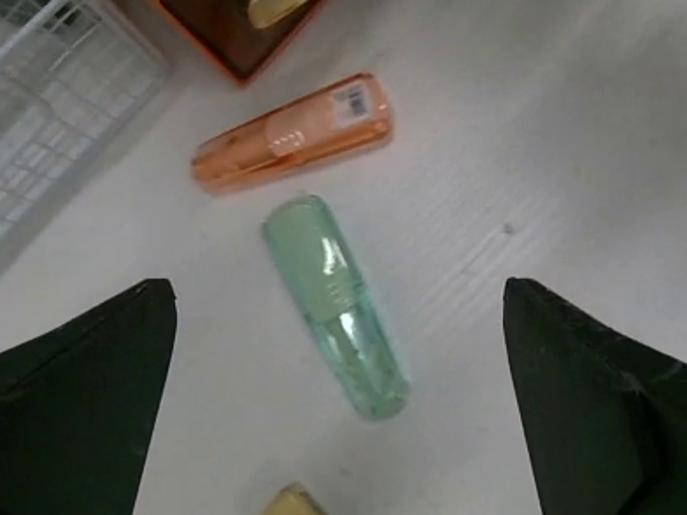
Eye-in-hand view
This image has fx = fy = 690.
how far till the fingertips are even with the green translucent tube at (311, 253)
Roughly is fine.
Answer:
7 centimeters
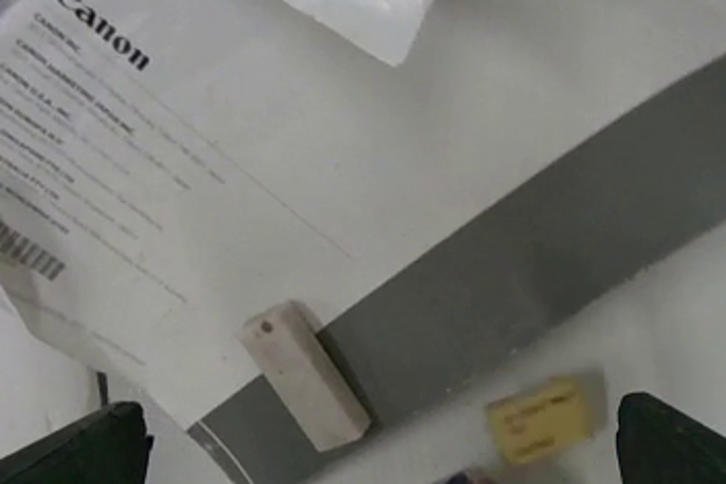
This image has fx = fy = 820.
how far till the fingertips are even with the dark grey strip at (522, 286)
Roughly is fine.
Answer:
10 centimeters
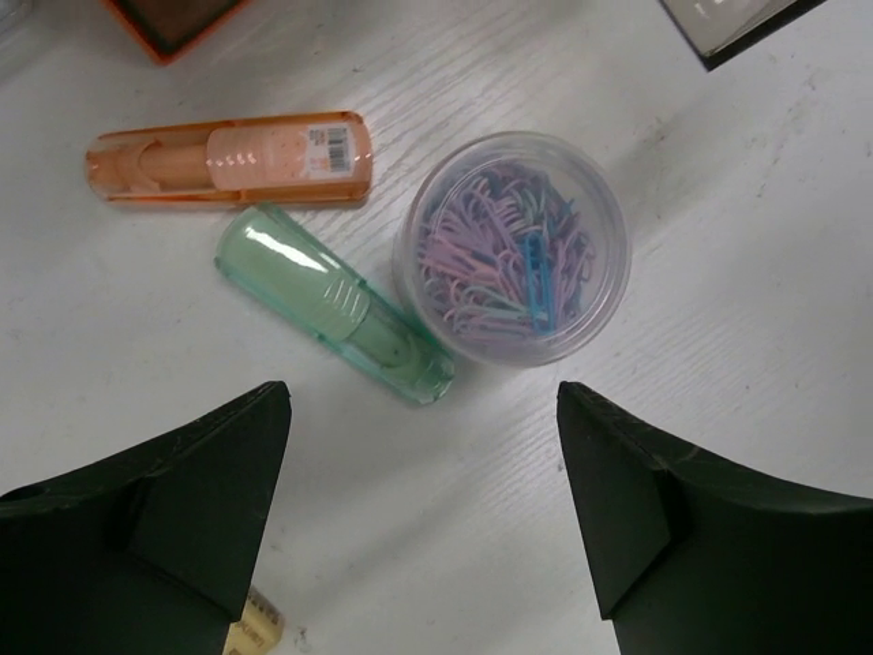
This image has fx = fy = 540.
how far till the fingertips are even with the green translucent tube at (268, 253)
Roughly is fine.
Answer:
4 centimeters
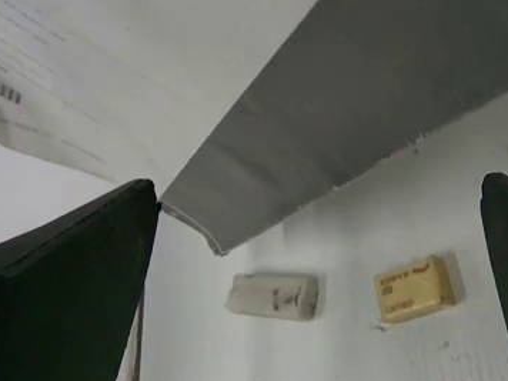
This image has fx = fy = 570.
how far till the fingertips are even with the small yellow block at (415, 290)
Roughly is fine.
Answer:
2 centimeters
